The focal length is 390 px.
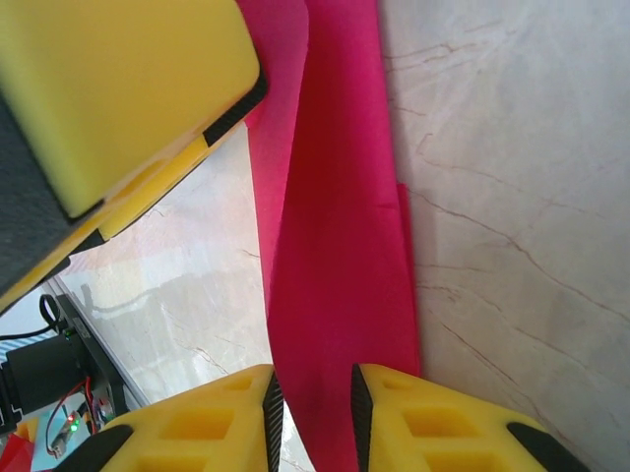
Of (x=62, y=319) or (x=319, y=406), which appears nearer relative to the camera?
(x=319, y=406)

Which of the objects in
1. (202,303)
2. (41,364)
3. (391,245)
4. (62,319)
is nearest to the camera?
(391,245)

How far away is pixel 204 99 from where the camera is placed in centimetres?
6.1

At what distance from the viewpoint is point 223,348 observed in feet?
0.55

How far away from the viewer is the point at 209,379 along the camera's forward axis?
0.19 meters

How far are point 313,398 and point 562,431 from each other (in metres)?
0.06

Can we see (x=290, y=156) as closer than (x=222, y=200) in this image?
Yes

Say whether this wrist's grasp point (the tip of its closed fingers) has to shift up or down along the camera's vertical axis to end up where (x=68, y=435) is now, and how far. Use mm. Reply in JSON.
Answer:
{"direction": "down", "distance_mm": 163}

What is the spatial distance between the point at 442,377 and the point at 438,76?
0.208 ft

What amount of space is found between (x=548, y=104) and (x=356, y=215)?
42mm

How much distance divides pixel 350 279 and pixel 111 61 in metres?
0.07

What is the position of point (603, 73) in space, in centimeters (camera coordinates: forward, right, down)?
(5.5, 4.2, -2.3)

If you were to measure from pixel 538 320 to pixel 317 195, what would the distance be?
53mm

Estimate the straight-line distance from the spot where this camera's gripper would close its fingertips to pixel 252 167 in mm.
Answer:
62

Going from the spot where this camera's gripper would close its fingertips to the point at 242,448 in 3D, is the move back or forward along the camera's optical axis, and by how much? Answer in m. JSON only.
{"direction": "back", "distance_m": 0.035}

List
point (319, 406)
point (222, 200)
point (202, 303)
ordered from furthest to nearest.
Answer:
point (202, 303) > point (222, 200) > point (319, 406)

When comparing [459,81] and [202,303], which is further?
[202,303]

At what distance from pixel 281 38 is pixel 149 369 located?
24.0 centimetres

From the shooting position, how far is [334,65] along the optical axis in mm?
83

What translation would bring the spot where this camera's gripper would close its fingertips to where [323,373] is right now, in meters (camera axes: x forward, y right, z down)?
(0.010, 0.002, 0.001)

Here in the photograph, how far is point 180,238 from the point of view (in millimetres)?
175

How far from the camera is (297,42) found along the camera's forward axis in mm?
86

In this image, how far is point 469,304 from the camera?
0.255 feet

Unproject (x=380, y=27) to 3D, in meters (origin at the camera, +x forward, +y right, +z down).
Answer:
(0.079, 0.014, -0.043)

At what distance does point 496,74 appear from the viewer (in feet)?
0.21

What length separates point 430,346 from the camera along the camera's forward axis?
87 mm

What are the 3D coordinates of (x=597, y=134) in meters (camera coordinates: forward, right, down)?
(0.057, 0.043, -0.015)
